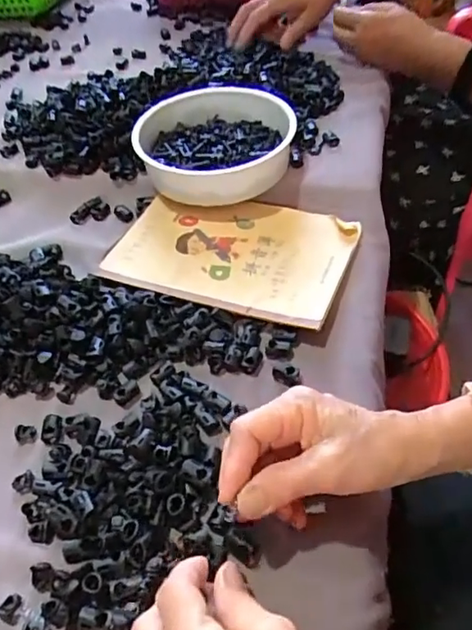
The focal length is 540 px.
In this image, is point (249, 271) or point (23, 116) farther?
point (23, 116)

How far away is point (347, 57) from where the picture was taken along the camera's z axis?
0.73 m

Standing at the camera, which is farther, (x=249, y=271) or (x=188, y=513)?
(x=249, y=271)

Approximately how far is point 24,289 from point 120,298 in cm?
8.2

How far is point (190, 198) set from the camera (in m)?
0.53

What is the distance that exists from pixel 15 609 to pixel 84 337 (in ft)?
0.63

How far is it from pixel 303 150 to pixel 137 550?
42.8 centimetres

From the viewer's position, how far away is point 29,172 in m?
0.59

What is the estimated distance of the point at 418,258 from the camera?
785mm

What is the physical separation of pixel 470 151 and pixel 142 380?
0.58 metres

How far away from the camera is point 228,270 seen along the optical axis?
47.7cm

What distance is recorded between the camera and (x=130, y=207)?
21.86 inches

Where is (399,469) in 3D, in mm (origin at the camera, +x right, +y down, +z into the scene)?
(91, 86, 300)

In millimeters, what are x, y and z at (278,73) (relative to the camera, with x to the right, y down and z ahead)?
(52, -299, 666)

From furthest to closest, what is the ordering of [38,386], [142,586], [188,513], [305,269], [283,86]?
[283,86], [305,269], [38,386], [188,513], [142,586]

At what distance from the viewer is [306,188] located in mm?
540

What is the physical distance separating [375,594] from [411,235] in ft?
1.88

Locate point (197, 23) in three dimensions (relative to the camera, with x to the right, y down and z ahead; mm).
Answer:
(-59, -451, 832)

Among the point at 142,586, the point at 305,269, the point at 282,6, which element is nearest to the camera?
the point at 142,586

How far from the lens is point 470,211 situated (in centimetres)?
72.3

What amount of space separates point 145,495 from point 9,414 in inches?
5.54

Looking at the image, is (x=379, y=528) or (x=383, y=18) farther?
(x=383, y=18)

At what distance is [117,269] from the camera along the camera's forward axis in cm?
48.4
